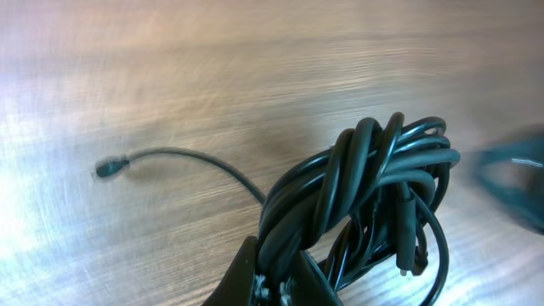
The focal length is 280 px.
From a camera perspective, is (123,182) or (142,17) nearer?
(123,182)

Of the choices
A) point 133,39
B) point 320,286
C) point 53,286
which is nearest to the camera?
point 320,286

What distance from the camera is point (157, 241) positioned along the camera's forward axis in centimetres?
19.4

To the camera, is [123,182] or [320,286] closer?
[320,286]

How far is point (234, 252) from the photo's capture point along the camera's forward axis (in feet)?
0.689

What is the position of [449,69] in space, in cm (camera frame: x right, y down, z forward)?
(21.0, -10.1, 32.5)

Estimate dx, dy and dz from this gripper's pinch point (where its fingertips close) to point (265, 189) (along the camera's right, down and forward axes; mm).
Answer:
(-5, -4, 131)

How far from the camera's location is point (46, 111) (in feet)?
0.606

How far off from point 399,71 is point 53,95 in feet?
1.023

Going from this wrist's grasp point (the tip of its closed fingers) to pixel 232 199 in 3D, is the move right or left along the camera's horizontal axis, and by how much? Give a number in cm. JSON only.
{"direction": "left", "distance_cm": 3.0}

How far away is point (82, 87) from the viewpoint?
194 millimetres

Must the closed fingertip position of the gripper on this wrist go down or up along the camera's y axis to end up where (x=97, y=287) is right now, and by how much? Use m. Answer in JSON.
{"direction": "down", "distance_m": 0.054}

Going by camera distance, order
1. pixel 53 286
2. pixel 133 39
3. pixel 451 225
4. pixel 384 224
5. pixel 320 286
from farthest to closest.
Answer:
pixel 451 225
pixel 133 39
pixel 53 286
pixel 384 224
pixel 320 286

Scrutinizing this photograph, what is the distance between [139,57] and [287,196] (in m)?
0.184

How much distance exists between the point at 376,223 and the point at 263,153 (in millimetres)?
129

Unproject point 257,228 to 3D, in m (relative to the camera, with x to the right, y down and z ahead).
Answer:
(-0.012, 0.059, 0.219)

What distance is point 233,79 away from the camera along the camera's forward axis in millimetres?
233

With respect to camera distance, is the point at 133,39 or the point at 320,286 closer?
the point at 320,286

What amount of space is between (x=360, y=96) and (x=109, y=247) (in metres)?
0.249

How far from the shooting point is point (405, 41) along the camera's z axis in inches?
12.13

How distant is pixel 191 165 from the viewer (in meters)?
0.210

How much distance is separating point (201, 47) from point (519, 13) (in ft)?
1.509

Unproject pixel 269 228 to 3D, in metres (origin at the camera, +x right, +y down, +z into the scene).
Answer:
(-0.001, 0.023, 0.086)

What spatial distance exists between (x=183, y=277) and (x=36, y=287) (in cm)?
8.6

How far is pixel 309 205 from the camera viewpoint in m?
0.085

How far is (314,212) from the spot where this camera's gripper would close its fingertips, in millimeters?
24

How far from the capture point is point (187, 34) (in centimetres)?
22.6
